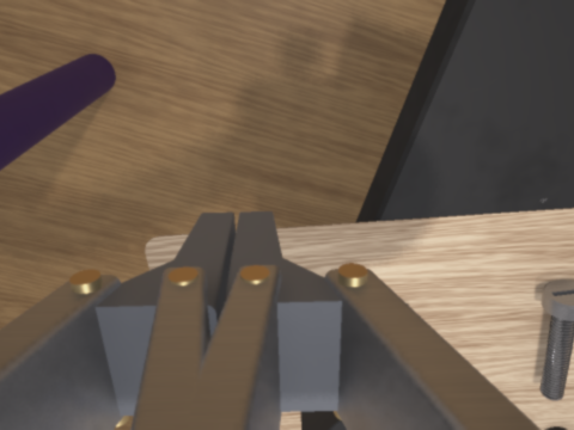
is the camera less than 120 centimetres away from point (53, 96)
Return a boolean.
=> true
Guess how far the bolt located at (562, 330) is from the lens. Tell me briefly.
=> Somewhere near 23.4 centimetres.
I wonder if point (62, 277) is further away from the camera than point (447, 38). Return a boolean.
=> true
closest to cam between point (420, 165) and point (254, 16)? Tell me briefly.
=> Point (420, 165) sits closer.
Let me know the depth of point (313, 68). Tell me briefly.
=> I'd say 106.6 centimetres.
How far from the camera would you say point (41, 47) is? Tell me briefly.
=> It's 103.5 centimetres away.
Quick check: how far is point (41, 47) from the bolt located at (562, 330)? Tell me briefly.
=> 114.4 centimetres or so.
